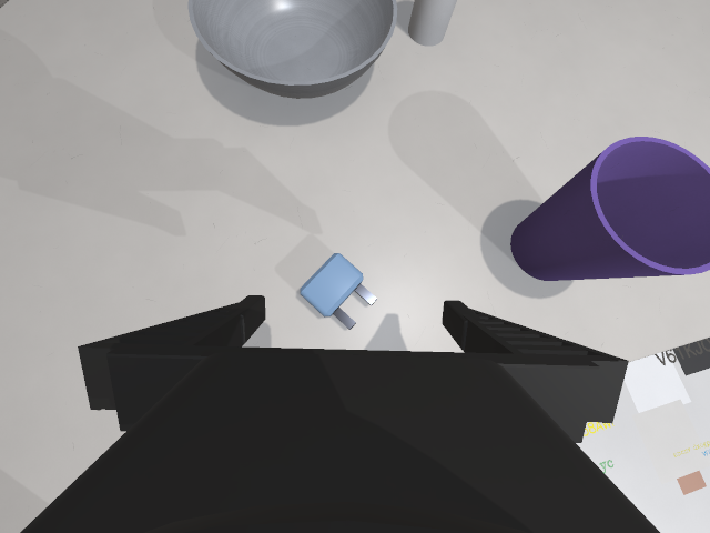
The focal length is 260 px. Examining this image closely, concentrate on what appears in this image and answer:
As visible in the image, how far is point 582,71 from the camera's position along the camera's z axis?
10.05 inches

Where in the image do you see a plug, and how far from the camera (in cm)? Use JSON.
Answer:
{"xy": [335, 288], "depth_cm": 17.3}

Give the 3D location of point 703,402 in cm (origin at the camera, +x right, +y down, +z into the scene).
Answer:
(25.2, 9.8, 18.9)

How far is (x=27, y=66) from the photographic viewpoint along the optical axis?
0.220 metres

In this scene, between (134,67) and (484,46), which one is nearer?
(134,67)

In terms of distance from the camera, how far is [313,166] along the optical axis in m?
0.215

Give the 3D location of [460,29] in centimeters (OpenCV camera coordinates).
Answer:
(10.4, -23.4, 25.9)

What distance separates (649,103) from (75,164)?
50.6 cm

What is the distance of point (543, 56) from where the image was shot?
25.7 cm

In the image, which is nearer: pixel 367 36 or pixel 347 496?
pixel 347 496

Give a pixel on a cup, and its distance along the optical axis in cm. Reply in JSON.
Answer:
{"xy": [636, 205], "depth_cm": 16.7}

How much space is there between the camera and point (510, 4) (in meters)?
0.270

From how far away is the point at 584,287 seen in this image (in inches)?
8.05

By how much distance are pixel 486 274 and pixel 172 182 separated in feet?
0.832

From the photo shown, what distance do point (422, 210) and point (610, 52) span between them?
0.269 metres

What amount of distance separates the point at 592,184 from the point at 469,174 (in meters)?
0.100

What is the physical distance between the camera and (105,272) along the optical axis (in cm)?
18.6

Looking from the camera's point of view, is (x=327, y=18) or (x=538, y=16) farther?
(x=538, y=16)

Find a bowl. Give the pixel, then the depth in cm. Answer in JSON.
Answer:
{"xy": [295, 41], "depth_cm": 23.8}

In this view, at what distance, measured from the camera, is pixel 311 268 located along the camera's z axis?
7.68 inches
